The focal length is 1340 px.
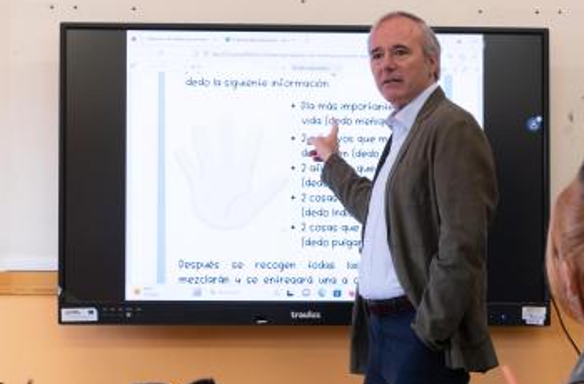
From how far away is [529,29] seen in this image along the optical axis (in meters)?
4.66

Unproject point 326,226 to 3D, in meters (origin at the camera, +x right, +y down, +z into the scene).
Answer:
(0.12, 0.12, 4.59)

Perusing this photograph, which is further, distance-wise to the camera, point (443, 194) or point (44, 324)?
point (44, 324)

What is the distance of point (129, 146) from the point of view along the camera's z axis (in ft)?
15.0

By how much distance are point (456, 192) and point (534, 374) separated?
3.72 ft

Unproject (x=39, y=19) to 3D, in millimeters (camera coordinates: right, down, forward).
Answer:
(-890, -608, 4693)

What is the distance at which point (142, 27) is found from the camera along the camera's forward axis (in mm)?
4576

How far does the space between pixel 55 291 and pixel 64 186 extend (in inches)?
15.1

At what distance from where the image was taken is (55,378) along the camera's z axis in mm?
4606

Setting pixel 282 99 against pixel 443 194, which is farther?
pixel 282 99

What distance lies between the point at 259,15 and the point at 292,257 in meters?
0.86

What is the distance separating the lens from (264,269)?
4586 millimetres

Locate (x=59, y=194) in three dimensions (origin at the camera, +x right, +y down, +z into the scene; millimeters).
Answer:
(-799, 9, 4571)

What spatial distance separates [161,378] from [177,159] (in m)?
0.76

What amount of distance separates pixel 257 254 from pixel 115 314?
0.53 m

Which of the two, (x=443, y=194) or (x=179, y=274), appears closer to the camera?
(x=443, y=194)

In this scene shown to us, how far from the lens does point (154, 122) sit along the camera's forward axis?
4.58 meters

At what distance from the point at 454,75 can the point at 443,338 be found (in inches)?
46.8

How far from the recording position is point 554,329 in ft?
15.5

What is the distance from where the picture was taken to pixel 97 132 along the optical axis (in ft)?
15.0

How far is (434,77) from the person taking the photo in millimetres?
4200
